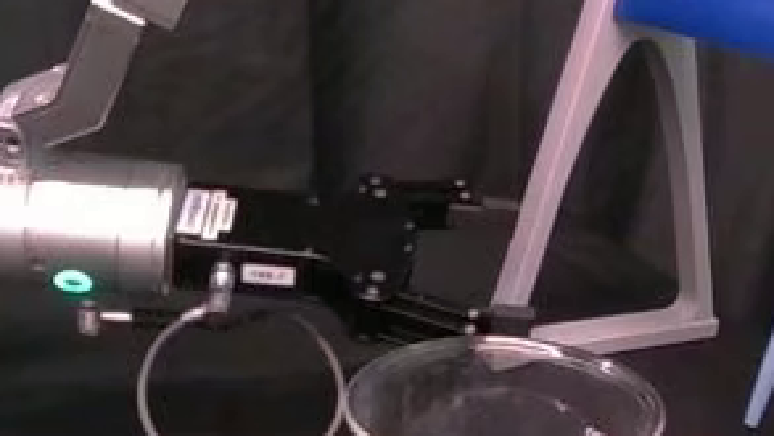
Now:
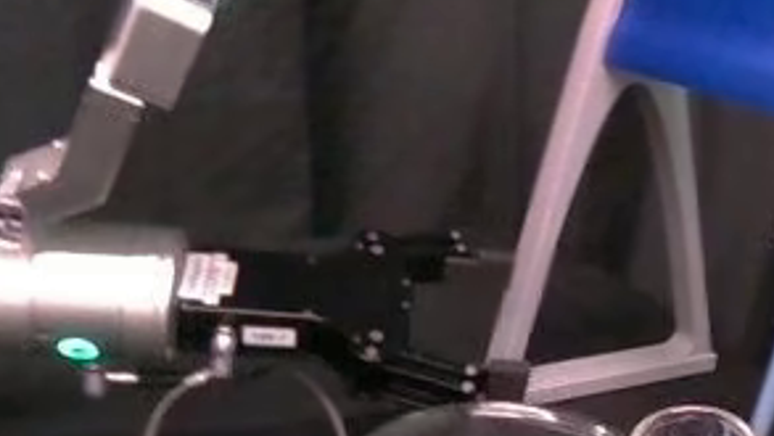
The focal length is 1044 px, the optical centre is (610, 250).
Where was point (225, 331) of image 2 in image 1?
[224, 267]
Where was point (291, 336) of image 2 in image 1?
[291, 275]
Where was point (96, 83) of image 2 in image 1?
[98, 1]
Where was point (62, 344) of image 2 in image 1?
[57, 277]
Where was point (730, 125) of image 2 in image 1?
[735, 99]
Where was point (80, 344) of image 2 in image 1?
[75, 277]
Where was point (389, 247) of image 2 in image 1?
[392, 191]
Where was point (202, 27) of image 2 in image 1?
out of view
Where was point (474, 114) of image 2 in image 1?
[477, 81]
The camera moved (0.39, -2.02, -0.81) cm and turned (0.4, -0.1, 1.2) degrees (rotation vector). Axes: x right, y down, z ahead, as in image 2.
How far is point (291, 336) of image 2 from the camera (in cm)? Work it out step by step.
In image 1: (291, 275)
Lens distortion: small
With the camera's turn undone = (291, 275) rotated by (-0.4, 0.1, -1.2) degrees = (294, 289)
Disparity in y = 289 - 336 = -47 px
Pixels from centre = 289 - 250 = 39 px
Depth = (focal length * move down - pixels from centre * move ahead) / disparity = (1044 * (-2.02) - 39 * (-0.81)) / (-47) = (-2108.88 - (-31.59)) / (-47) = -2077.29 / (-47) = 44.2 cm
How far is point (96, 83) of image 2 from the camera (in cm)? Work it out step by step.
In image 1: (98, 1)
Lens distortion: small
With the camera's turn undone = (98, 1) rotated by (-0.4, 0.1, -1.2) degrees = (96, 20)
Disparity in y = 20 - 83 = -63 px
Pixels from centre = 20 - 250 = -230 px
Depth = (focal length * move down - pixels from centre * move ahead) / disparity = (1044 * (-2.02) - (-230) * (-0.81)) / (-63) = (-2108.88 - 186.3) / (-63) = -2295.18 / (-63) = 36.4 cm
